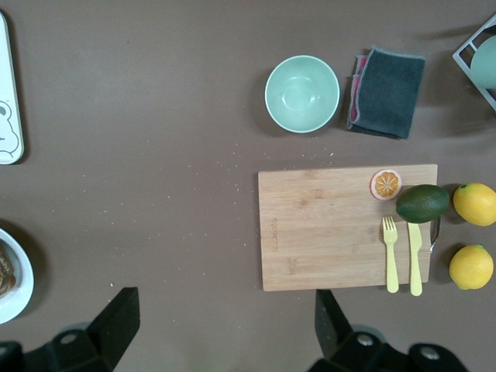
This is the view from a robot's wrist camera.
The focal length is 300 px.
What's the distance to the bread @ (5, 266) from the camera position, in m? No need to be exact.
0.56 m or so.
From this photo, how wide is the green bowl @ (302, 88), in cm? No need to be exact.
About 12 cm across.
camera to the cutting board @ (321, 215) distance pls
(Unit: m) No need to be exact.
0.56 m from the camera.
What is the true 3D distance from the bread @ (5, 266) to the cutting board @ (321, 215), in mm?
Around 598 mm, point to point.
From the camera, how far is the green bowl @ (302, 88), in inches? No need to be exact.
Maybe 20 in.
